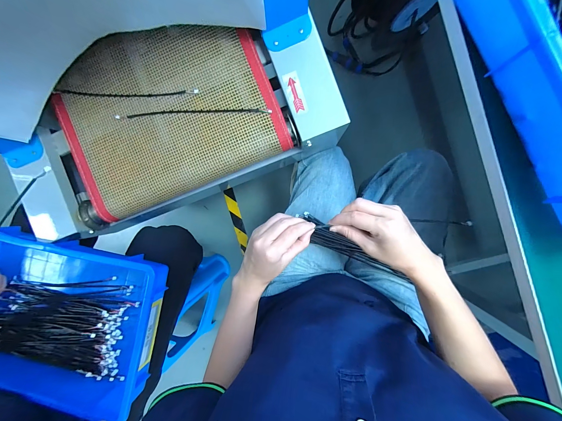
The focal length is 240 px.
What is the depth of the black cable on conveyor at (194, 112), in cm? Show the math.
Endpoints: (115, 117), (271, 110)
Physical span ≈ 27.9 cm
Apparent span = √((271 − 115)² + (117 − 110)²) = 156 px
Distance = focal length × physical span ÷ apparent span = 240 × 27.9 ÷ 156 = 42.9 cm
